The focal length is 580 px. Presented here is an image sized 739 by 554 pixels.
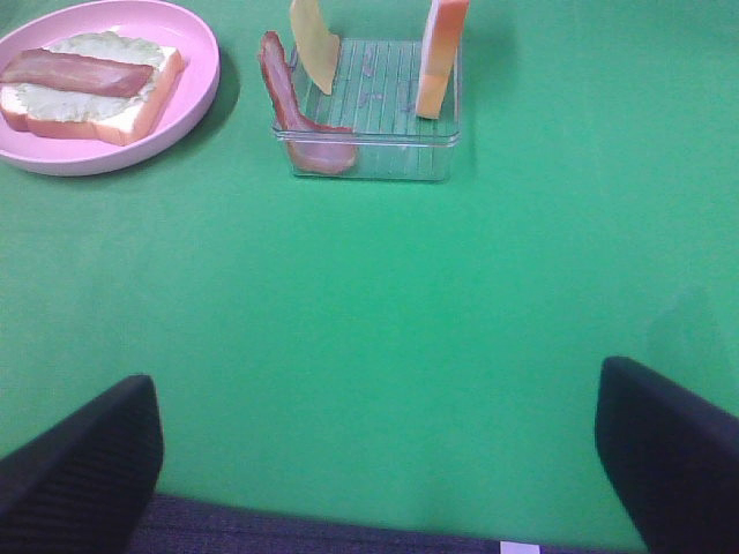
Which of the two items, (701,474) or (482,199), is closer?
(701,474)

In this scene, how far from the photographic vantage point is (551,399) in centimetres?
33.8

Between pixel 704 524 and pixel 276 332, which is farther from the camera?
pixel 276 332

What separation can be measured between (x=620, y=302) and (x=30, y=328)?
1.252ft

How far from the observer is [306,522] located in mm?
308

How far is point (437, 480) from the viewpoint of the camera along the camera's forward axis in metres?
0.315

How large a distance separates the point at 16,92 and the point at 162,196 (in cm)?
15.8

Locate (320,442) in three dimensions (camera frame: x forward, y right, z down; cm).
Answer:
(32.9, -2.8, 10.6)

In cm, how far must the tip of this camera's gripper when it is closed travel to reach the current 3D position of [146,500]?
4.7

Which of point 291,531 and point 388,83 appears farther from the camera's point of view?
point 388,83

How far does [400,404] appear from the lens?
0.340 metres

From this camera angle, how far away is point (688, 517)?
9.1 centimetres

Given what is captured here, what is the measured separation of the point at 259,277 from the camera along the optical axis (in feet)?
1.292

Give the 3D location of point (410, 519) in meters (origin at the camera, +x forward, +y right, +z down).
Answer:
(0.305, 0.022, 0.138)

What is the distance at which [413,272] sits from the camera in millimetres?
391

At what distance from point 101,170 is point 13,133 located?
0.099 meters

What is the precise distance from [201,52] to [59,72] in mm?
115

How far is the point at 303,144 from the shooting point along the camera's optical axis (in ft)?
1.364

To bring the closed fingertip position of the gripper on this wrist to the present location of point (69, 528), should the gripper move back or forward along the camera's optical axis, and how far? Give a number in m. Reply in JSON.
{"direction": "back", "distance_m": 0.034}

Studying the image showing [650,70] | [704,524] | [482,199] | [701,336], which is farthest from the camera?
[650,70]

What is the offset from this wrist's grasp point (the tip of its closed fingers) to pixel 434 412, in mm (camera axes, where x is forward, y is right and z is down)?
(216, 38, 60)

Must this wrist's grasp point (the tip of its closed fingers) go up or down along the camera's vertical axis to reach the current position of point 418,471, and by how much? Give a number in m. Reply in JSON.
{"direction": "down", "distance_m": 0.087}

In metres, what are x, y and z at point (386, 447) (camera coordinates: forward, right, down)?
(0.327, 0.010, 0.108)

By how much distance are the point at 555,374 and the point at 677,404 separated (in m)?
0.262

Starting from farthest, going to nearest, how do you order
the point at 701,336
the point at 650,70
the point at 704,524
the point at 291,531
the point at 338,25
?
the point at 338,25
the point at 650,70
the point at 701,336
the point at 291,531
the point at 704,524

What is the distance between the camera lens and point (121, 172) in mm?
453

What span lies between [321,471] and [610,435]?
23.4 centimetres
